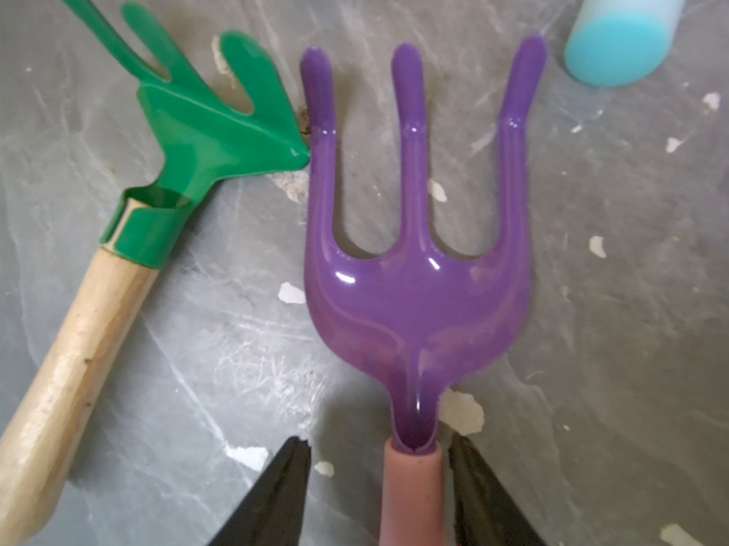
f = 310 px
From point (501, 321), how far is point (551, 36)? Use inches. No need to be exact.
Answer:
4 inches
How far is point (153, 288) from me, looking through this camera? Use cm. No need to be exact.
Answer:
11 centimetres
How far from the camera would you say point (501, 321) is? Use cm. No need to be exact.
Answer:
10 centimetres
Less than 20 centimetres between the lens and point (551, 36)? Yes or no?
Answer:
yes
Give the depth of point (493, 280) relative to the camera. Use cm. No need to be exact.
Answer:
10 centimetres
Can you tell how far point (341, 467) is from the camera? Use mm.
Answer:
103 millimetres
